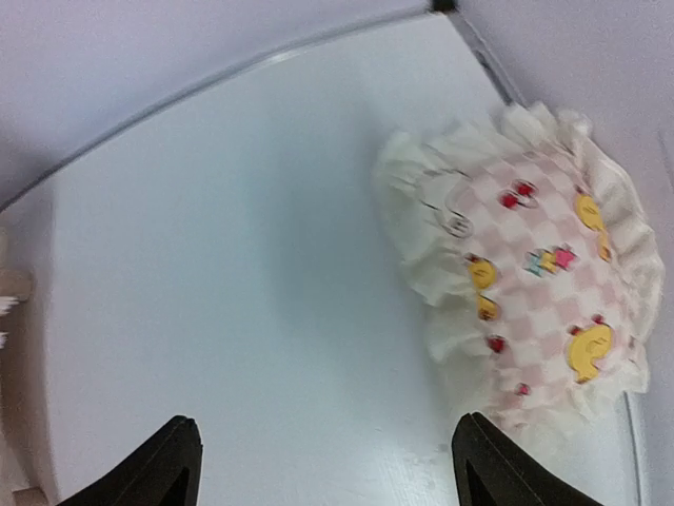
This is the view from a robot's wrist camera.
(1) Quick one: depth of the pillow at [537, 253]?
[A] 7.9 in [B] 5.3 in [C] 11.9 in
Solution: A
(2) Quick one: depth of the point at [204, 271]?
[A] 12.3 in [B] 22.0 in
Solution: A
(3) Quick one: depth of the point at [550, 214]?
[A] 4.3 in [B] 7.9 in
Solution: B
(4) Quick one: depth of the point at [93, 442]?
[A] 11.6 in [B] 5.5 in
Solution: A
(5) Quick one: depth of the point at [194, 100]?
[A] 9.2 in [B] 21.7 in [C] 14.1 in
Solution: C
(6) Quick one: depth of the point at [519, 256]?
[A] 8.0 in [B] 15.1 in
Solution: A
